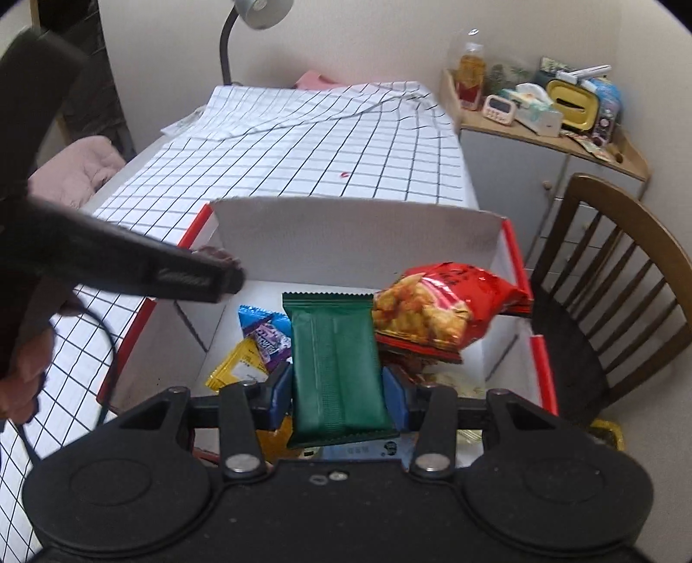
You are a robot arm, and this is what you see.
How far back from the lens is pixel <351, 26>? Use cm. 72.4 centimeters
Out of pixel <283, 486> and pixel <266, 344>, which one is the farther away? Pixel <266, 344>
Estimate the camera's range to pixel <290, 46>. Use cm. 79.8 centimeters
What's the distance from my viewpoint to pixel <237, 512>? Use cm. 4.3 centimeters
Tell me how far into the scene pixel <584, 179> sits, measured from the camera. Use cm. 51.2 centimeters
